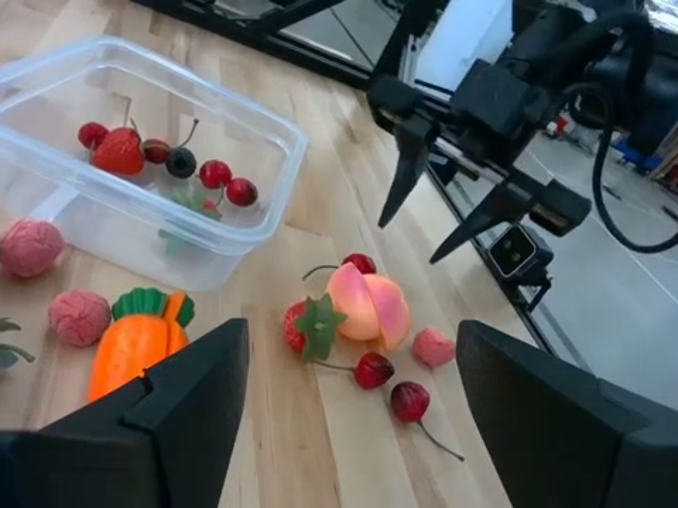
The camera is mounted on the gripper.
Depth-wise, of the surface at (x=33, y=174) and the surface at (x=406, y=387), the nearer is the surface at (x=33, y=174).
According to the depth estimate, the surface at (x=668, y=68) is 30.7 cm from the camera.
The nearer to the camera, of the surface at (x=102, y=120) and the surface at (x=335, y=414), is the surface at (x=335, y=414).
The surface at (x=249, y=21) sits 64.8 cm from the camera.
